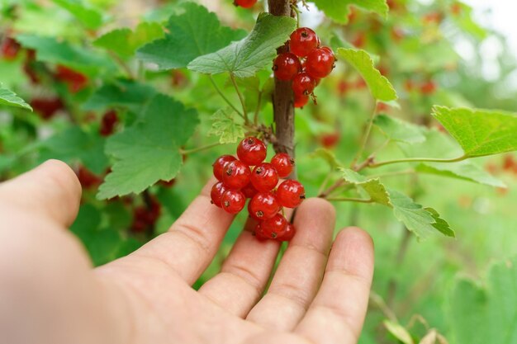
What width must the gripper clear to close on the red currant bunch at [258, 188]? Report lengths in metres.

About 0.035 m

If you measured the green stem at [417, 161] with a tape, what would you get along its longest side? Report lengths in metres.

About 0.038 m

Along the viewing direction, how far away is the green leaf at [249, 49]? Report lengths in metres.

About 0.193 m

